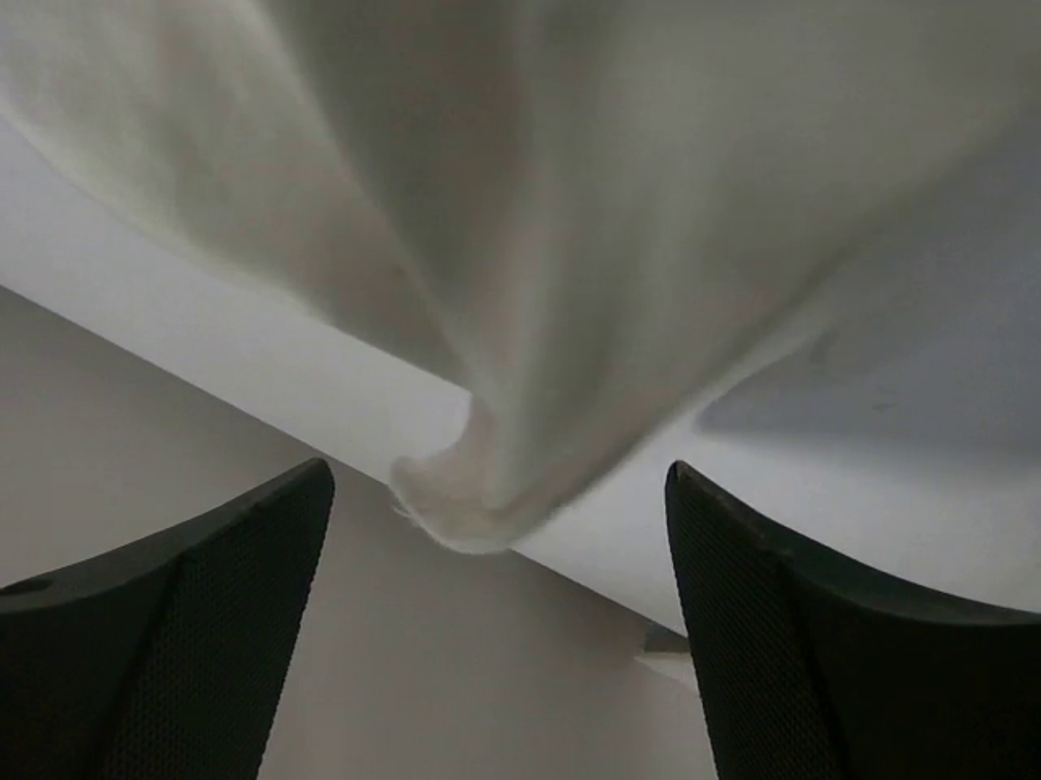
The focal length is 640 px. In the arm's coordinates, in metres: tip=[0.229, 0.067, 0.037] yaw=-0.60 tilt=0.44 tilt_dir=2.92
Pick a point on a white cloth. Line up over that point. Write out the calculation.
White cloth: at (609, 186)
Spot straight below the gripper: (530, 398)
Offset right in the image: about 0.010 m
Offset up in the image: about 0.065 m
Image right, in the arm's axes = (cos(yaw), sin(yaw)) = (cos(-0.60), sin(-0.60)) = (0.825, -0.565)
Image up, in the arm's axes = (-sin(yaw), cos(yaw)) = (0.565, 0.825)
Move = offset right * image right + offset up * image up = 0.010 * (0.825, -0.565) + 0.065 * (0.565, 0.825) = (0.045, 0.048) m
Target = tip + move = (0.229, 0.067) + (0.045, 0.048) = (0.274, 0.115) m
Length of the move = sqrt(0.045^2 + 0.048^2) = 0.066 m
Lined up before the move (within 0.02 m)? 0.066 >= 0.02, so no
